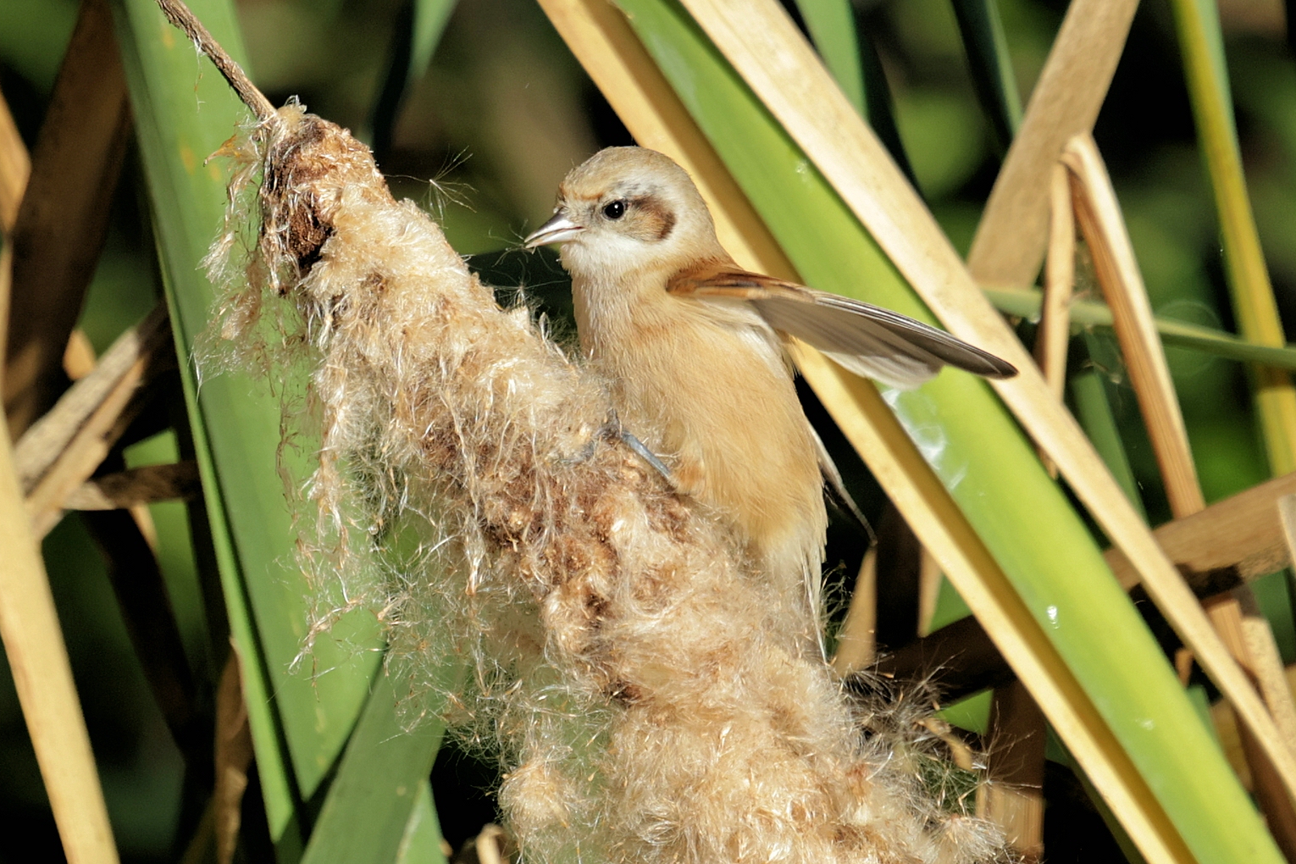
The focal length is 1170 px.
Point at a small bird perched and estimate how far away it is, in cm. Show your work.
Position in the image: (721, 351)
Edges: (569, 176), (838, 484)
Span in the image = sqrt((838 - 569)^2 + (484 - 176)^2) = 409 px
Physical span ≈ 5.8 cm
Distance from the camera = focal length * physical span / span in the image = 1170 * 5.8 / 409 = 16.6 cm
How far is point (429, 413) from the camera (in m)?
0.128
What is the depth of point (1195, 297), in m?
0.246
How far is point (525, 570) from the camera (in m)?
0.127
